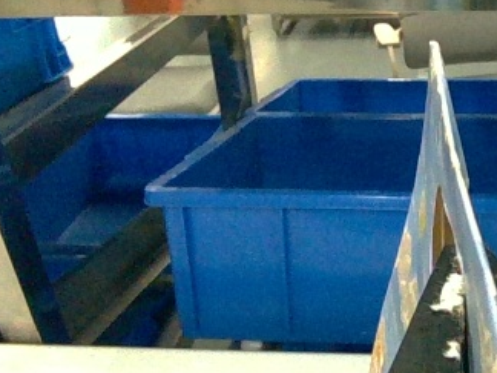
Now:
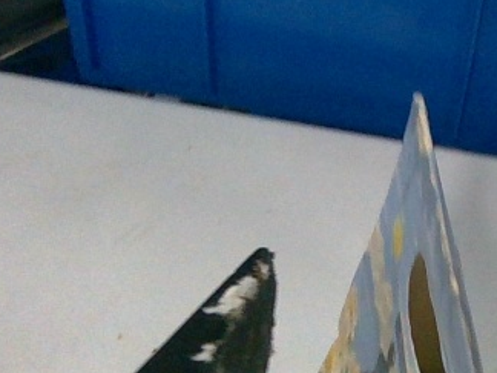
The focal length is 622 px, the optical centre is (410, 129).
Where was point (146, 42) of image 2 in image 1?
[237, 302]
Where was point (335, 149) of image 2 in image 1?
hidden
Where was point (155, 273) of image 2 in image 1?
out of view
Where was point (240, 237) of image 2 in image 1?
out of view
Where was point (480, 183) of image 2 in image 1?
out of view
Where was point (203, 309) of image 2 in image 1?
on the gripper
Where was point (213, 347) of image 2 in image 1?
on the gripper
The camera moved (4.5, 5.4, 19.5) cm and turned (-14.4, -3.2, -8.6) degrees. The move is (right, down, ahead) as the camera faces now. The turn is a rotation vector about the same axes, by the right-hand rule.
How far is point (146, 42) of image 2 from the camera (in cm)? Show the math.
Same point in image 1: (237, 302)
Lens distortion: small
Corrected for the turn = (237, 302) rotated by (14.4, 3.2, 8.6) degrees = (267, 117)
Parallax in x = 267 - 146 = 121 px
Pixels from centre = 267 - 410 = -143 px
Depth = (focal length * move right - pixels from centre * move ahead) / parallax = (622 * 4.5 - (-143) * 19.5) / 121 = (2799 - (-2788.5)) / 121 = 5587.5 / 121 = 46.2 cm
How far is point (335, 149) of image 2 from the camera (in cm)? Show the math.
Same point in image 1: hidden, so can't triangulate
Depth ≈ 37.6 cm
